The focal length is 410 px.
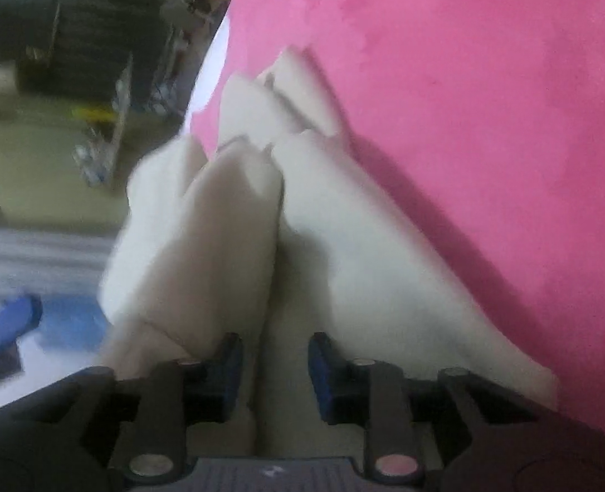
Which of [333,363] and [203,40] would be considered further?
[203,40]

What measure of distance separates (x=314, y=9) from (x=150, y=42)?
10.106ft

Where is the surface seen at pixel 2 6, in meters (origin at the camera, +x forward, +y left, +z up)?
(2.054, 2.134, 1.761)

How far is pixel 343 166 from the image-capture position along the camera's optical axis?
0.450ft

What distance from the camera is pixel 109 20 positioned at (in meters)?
2.463

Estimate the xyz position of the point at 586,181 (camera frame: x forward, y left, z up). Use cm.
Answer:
(8.5, -7.1, 1.6)

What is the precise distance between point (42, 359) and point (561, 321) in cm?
204.5

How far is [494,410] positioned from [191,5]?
6.726 feet

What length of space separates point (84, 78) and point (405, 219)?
332.3 cm

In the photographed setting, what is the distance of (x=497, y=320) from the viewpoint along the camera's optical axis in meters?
0.100

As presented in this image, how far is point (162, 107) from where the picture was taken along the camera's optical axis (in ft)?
9.076

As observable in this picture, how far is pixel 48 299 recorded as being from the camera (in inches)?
62.82

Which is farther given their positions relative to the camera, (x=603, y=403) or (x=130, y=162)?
(x=130, y=162)

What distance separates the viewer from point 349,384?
91mm

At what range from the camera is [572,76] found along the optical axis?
8.7 cm

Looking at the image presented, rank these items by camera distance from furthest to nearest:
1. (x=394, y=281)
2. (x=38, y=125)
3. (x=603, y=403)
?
(x=38, y=125) > (x=394, y=281) > (x=603, y=403)

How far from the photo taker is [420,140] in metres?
0.133

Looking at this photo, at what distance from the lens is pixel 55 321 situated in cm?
154.8

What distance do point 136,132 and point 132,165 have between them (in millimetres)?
379

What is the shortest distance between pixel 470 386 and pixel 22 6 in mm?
3378

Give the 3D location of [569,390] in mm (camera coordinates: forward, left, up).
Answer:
(81, -65, -34)

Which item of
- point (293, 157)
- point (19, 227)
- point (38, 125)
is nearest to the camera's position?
point (293, 157)

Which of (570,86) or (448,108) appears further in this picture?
(448,108)
